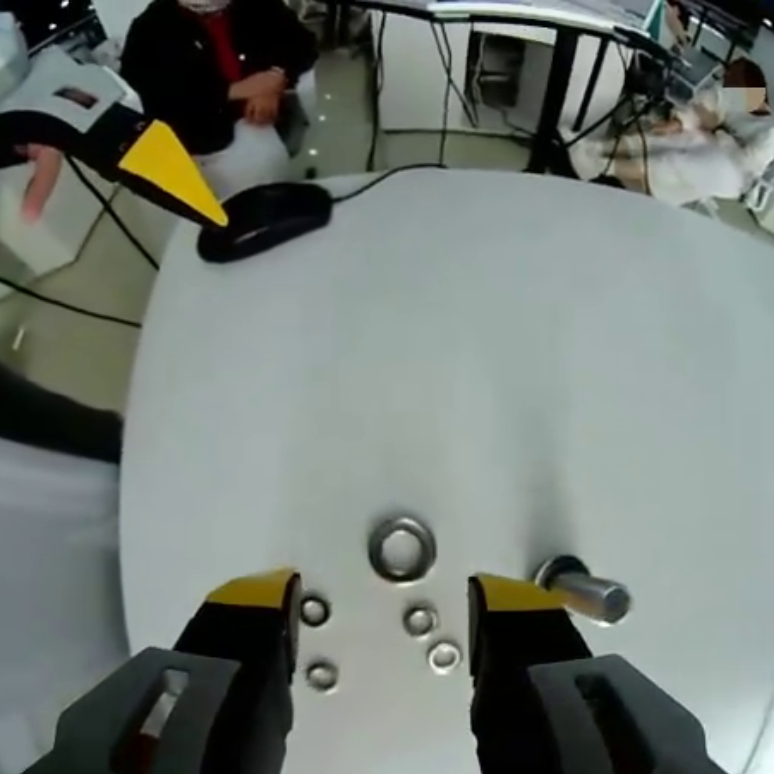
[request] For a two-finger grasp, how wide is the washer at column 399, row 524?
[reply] 3.4 cm
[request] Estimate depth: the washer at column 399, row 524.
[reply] 18.4 cm
